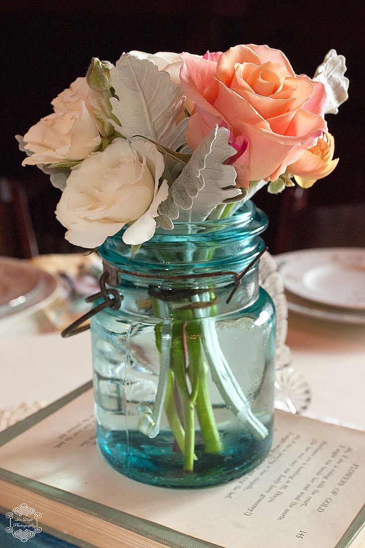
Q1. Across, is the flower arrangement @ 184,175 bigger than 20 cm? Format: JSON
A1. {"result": false}

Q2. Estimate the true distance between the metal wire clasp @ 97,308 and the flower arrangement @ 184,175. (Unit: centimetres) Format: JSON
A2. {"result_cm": 9.3}

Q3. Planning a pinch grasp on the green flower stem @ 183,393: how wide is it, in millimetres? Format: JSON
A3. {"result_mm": 7}

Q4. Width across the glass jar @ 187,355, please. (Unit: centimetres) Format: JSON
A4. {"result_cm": 8.5}

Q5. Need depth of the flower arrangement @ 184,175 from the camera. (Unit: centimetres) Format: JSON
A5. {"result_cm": 42.8}

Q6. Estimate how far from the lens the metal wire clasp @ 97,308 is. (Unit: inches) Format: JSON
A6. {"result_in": 19.2}

